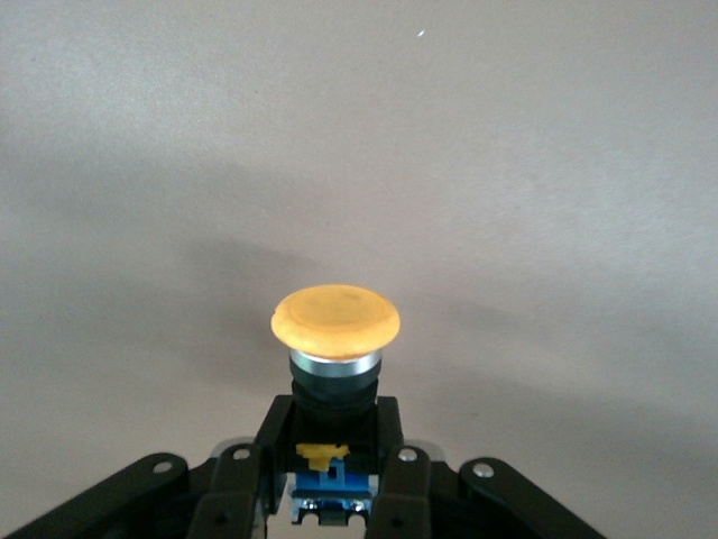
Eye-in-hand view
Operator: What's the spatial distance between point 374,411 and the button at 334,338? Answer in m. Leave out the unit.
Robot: 0.038
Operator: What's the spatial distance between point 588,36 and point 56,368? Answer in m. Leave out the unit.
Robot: 0.341
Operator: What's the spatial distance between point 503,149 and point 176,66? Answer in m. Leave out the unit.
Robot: 0.173
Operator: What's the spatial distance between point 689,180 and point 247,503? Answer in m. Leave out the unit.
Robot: 0.254
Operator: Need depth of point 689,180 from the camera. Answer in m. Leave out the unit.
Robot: 0.223
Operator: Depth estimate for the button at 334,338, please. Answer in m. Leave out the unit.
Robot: 0.120
